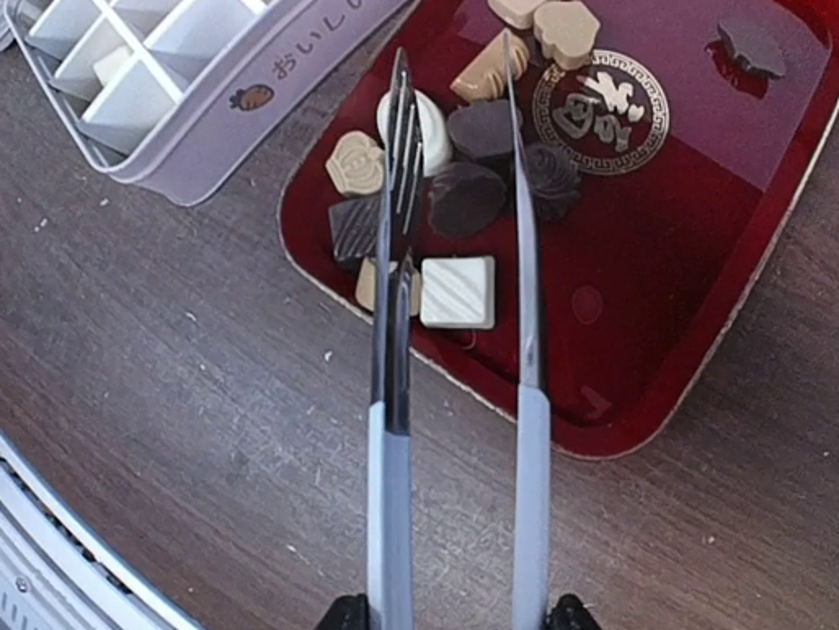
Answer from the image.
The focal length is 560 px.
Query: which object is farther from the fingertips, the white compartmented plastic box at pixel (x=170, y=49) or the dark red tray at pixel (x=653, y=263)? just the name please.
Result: The white compartmented plastic box.
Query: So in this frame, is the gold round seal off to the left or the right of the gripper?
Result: Right.
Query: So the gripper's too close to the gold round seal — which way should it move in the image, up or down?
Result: Down.
